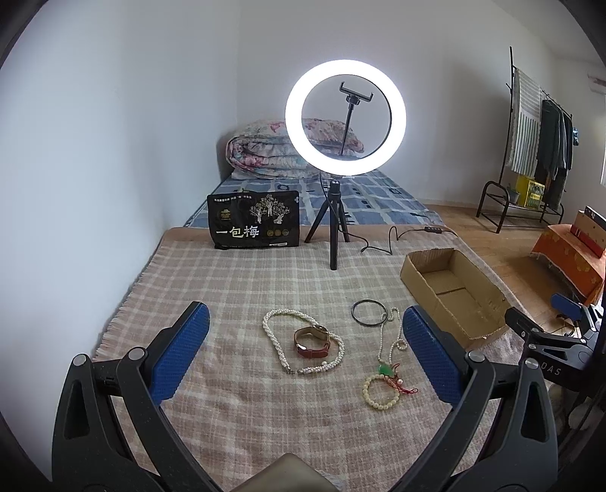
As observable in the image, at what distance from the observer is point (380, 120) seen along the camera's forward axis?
1.545 m

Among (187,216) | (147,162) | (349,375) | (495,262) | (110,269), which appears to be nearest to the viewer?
(349,375)

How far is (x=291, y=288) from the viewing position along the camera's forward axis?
0.479 m

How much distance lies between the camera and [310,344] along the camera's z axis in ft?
1.177

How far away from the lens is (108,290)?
0.357m

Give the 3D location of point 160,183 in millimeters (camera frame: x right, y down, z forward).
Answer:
(-425, -163, 586)

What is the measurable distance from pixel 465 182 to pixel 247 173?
1.938 m

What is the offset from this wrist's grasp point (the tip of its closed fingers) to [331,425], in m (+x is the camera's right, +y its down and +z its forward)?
(0.037, 0.214, 0.105)

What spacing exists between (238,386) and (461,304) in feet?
1.535

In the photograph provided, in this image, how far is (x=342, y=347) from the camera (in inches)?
13.72

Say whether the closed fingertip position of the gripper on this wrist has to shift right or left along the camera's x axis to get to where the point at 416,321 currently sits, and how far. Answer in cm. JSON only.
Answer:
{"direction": "right", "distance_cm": 5.1}

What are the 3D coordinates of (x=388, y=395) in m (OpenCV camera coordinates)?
(0.124, 0.230, 0.269)

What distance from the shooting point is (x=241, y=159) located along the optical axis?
1150 millimetres

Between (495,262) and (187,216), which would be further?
(495,262)

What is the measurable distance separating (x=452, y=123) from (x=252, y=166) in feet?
5.544

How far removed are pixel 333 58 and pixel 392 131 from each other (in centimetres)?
136.7

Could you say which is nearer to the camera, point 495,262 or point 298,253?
point 298,253

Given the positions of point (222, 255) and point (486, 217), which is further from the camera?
point (486, 217)

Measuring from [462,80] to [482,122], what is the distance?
1.459 ft

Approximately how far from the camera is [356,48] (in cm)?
125.4

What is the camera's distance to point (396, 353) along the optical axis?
1.094ft

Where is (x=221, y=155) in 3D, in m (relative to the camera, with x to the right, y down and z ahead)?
(-0.463, -0.466, 1.198)

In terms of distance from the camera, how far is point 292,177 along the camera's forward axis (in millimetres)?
1254

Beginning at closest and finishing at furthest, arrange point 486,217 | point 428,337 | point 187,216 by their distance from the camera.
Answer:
1. point 428,337
2. point 187,216
3. point 486,217

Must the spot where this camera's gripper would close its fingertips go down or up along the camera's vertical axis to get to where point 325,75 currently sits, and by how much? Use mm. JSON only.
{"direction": "up", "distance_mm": 354}

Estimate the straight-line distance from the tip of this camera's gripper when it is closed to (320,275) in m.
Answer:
0.394

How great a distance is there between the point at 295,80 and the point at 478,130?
5.499 feet
